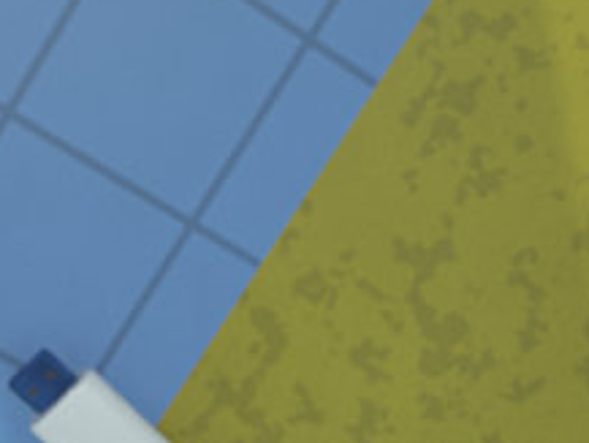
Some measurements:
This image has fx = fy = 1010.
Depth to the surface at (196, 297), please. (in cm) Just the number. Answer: 15.5
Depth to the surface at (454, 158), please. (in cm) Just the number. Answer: 16.3
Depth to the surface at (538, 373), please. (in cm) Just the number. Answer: 17.5
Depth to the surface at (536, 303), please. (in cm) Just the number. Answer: 17.3
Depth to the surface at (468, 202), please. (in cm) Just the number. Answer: 16.5
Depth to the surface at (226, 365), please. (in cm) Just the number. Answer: 15.9
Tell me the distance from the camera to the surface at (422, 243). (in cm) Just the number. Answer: 16.5
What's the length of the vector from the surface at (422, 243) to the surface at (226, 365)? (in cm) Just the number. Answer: 3.6
